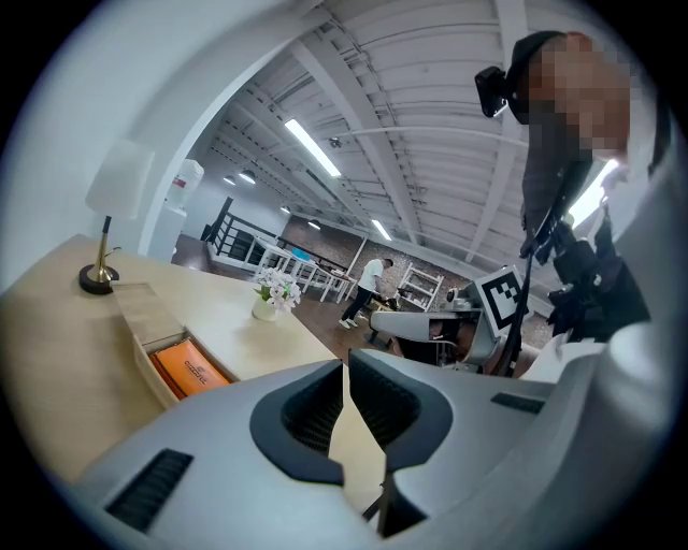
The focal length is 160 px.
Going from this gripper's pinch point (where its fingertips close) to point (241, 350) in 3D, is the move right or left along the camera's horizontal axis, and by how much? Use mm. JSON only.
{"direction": "left", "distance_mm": 294}

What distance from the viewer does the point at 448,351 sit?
15.9 centimetres

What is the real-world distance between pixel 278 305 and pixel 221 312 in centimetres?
20.4

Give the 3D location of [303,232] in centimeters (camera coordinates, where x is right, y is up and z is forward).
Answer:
(-129.2, 126.3, 484.5)

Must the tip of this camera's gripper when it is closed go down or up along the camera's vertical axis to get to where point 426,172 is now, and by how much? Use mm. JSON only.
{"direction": "up", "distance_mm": 1693}

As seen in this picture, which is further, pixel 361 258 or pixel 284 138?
pixel 361 258

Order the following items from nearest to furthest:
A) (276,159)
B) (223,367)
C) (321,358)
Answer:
(223,367)
(321,358)
(276,159)

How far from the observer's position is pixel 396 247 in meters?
4.735

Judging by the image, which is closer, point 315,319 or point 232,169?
point 315,319

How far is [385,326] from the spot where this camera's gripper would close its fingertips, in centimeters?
5.9

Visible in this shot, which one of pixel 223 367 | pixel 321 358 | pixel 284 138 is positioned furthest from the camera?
pixel 284 138

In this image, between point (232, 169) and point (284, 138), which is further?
point (232, 169)

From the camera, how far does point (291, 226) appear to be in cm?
485.2

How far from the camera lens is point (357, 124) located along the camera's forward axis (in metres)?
1.501

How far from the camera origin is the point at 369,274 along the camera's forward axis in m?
2.995

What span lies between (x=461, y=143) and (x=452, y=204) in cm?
136.9

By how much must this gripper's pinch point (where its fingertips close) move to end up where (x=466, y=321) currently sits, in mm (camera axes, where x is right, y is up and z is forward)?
(123, 0, 38)

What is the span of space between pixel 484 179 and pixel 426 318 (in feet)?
9.086

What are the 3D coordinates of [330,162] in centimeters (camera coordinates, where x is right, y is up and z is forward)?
(-21.9, 164.1, 211.9)

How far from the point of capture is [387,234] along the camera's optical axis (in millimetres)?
4559

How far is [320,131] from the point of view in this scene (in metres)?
2.213

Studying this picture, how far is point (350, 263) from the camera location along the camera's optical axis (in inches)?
187.57

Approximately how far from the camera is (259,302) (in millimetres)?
575

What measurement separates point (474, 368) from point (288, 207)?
5518 millimetres

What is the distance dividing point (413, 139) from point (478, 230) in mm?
2108

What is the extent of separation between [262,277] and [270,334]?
213 mm

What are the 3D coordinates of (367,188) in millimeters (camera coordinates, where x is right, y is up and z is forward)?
(510, 1993, 3525)
